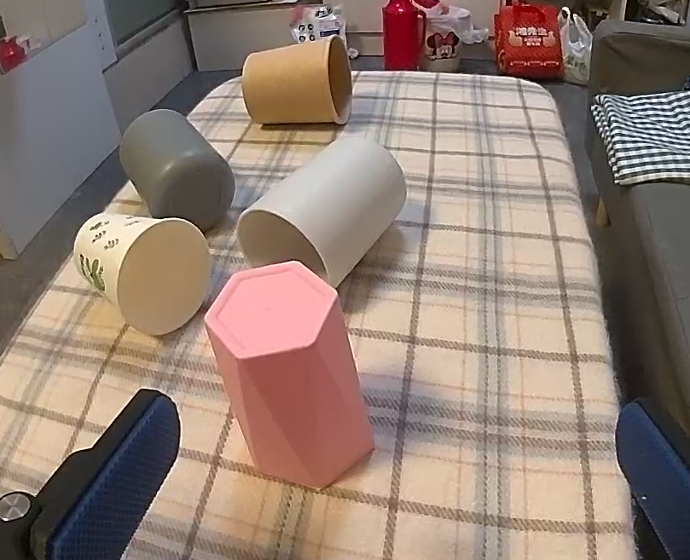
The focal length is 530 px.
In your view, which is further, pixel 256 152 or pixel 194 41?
pixel 194 41

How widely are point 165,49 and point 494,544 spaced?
6.852 ft

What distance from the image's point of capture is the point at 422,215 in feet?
1.261

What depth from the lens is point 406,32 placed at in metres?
1.569

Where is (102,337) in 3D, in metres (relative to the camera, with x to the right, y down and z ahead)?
(-0.161, 0.040, 0.323)

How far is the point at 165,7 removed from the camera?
181.4 centimetres

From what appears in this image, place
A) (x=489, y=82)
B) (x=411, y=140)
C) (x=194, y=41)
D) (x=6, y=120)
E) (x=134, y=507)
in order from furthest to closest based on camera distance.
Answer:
(x=194, y=41)
(x=6, y=120)
(x=489, y=82)
(x=411, y=140)
(x=134, y=507)

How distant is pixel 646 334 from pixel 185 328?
581mm

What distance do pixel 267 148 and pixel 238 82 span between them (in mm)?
182

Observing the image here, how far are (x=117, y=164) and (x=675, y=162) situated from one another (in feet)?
4.998

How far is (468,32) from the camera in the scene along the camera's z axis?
5.411ft

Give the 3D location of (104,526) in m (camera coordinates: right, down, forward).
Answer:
(-0.043, 0.043, 0.078)

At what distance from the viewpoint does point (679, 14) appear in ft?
5.479

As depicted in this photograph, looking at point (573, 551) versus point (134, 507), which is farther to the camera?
point (573, 551)

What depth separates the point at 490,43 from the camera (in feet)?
5.889

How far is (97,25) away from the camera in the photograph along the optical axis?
4.742 ft

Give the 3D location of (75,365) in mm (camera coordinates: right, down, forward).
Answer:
(-176, 57, 307)

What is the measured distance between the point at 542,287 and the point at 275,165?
0.253m

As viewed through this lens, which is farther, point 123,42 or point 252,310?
point 123,42

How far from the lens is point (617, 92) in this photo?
3.119 ft

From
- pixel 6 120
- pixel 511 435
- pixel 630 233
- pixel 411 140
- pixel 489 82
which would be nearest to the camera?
pixel 511 435

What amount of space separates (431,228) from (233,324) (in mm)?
211

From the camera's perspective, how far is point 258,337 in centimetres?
19.1
